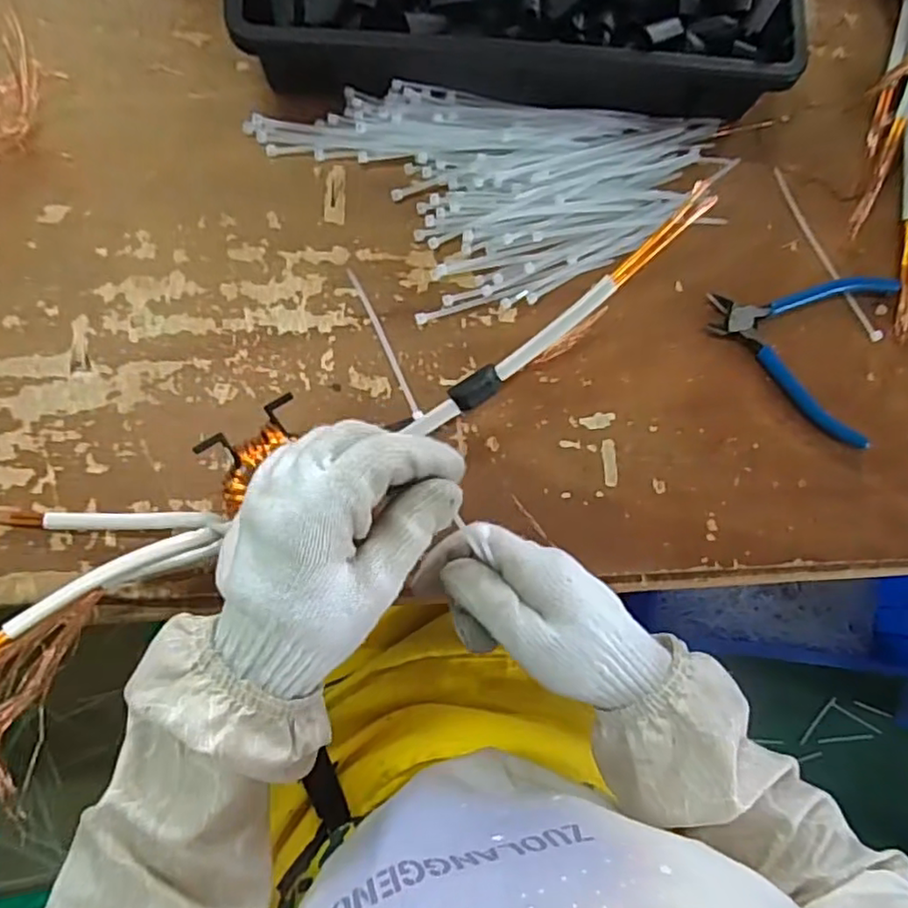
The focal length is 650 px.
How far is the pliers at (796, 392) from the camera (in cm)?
46.7
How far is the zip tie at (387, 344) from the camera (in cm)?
43.5
